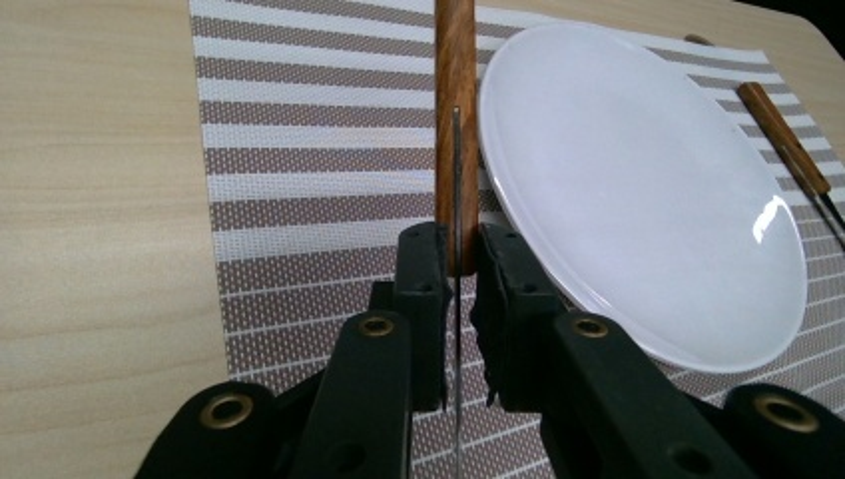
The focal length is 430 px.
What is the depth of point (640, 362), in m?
0.06
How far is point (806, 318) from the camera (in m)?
0.24
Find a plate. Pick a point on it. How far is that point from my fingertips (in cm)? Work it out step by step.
Where the fingertips would meet: at (459, 268), depth ≈ 11.4 cm
Plate: at (636, 188), depth ≈ 22.9 cm
Forward = object depth - fingertip depth = 22.9 - 11.4 = 11.5 cm
Right of the fingertips ≈ 10.4 cm
Down from the fingertips ≈ -3.5 cm
Distance = sqrt(forward^2 + right^2 + down^2) = sqrt(11.5^2 + 10.4^2 + (-3.5)^2) = 15.9 cm
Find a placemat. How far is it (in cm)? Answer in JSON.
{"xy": [317, 170], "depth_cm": 17.1}
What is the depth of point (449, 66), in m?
0.12
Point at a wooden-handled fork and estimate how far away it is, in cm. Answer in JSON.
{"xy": [786, 140], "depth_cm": 30.7}
